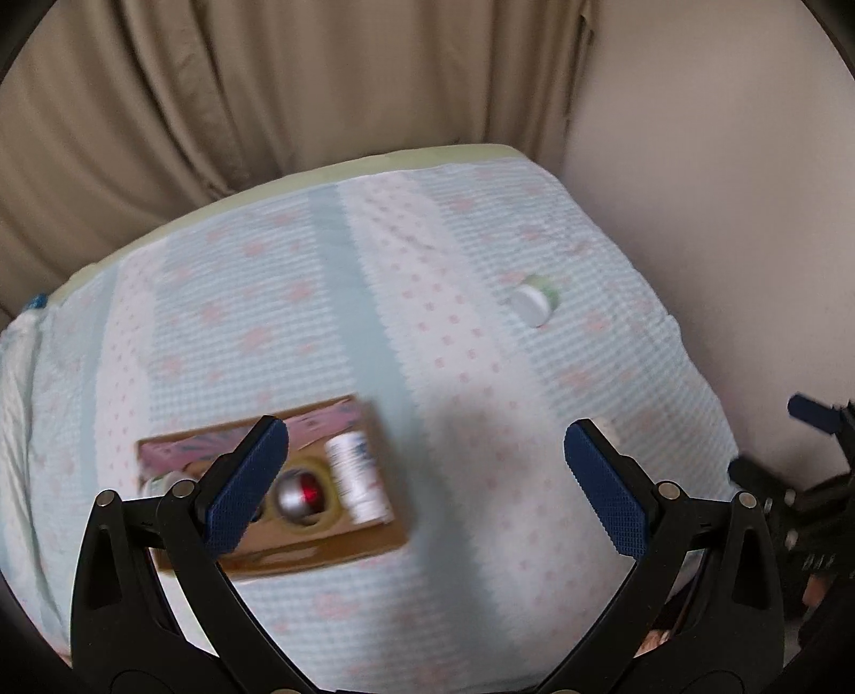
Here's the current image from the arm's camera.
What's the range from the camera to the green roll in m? 0.454 metres.
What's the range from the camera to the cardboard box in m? 0.277 metres.
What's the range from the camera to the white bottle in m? 0.337 metres.
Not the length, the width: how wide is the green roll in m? 0.074 metres.
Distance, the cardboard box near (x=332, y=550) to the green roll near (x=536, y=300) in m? 0.413 metres.
